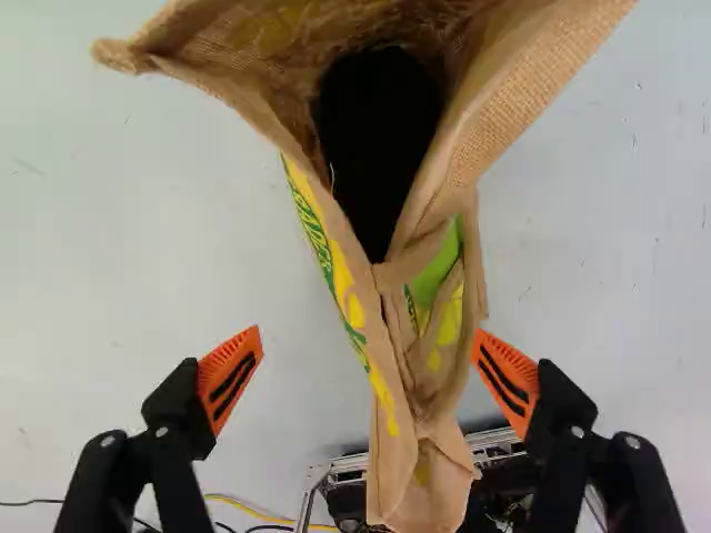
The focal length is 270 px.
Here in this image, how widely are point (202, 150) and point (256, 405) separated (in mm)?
551

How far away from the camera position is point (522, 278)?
1.523 ft

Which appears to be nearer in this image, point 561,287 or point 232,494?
point 561,287

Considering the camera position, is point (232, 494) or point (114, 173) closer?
point (114, 173)

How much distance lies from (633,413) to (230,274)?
91.5 centimetres

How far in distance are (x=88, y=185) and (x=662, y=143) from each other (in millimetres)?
890

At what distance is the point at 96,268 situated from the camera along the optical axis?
49.7cm

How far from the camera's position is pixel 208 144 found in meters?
0.389

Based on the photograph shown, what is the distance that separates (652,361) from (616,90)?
0.521 metres

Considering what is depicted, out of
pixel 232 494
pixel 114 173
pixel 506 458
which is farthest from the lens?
pixel 232 494

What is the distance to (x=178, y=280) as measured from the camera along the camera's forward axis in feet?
1.625

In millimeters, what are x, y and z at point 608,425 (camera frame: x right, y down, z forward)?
(565, 347, 606)

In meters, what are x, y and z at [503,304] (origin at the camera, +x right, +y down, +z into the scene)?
(0.253, 0.051, 0.487)

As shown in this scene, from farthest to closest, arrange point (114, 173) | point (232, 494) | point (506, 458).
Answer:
point (232, 494), point (506, 458), point (114, 173)

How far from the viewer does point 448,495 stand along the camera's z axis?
0.260 metres

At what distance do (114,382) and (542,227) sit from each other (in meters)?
0.981

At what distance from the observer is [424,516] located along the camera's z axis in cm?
27.2

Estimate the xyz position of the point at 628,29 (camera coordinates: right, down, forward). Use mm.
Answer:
(332, -313, 316)

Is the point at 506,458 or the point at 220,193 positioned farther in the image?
the point at 506,458

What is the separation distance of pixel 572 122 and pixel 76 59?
0.698 metres

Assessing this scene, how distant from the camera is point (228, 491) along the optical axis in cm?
79.8

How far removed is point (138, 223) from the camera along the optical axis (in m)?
0.452

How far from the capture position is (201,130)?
0.381 metres
